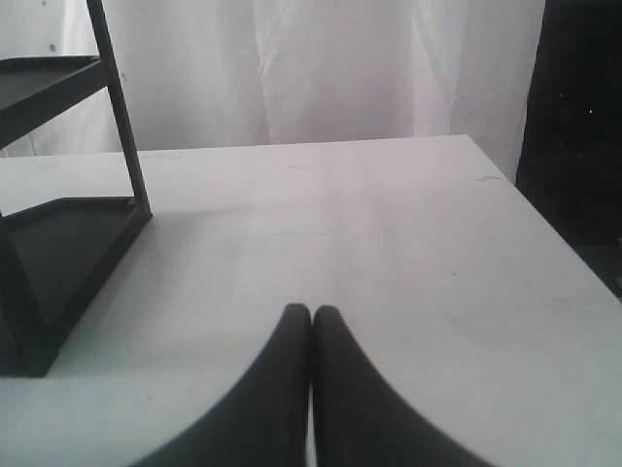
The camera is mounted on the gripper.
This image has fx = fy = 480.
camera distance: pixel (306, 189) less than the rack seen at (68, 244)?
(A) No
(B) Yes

(A) No

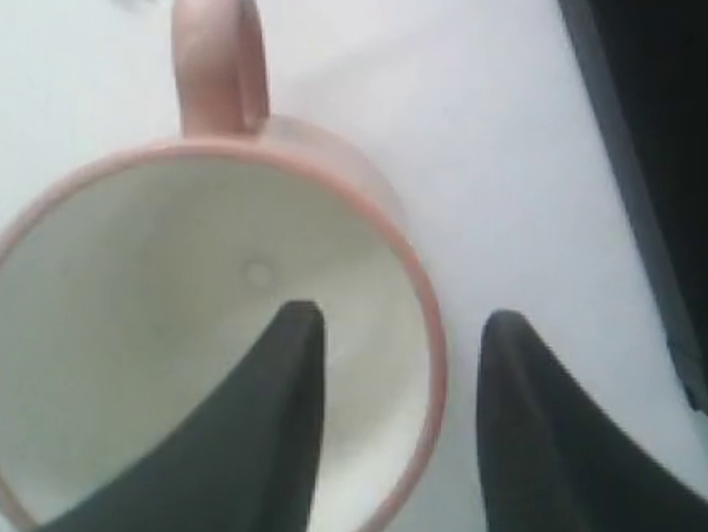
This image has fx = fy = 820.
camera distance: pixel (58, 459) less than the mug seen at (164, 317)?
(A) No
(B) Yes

(B) Yes

